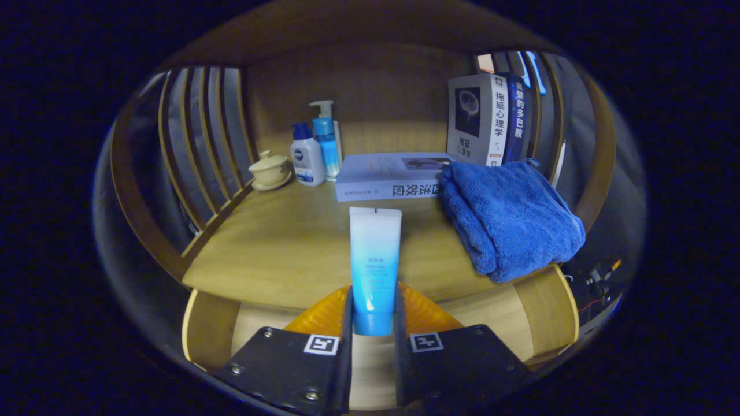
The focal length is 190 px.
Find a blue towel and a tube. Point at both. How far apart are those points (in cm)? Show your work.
Blue towel: at (517, 226), depth ~ 13.3 cm
Tube: at (373, 221), depth ~ 12.6 cm
Gap across the image ~ 12.8 cm
Depth gap = 13.3 - 12.6 = 0.7 cm
Straight-line distance = sqrt(gap across the image**2 + depth gap**2) = sqrt(12.8**2 + 0.7**2) = 12.8 cm
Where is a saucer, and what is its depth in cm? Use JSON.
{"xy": [258, 185], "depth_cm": 33.3}
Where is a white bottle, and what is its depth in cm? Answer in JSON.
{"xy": [304, 148], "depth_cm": 29.9}
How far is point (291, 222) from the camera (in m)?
0.25
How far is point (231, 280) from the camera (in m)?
0.15
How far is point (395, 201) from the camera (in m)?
0.28
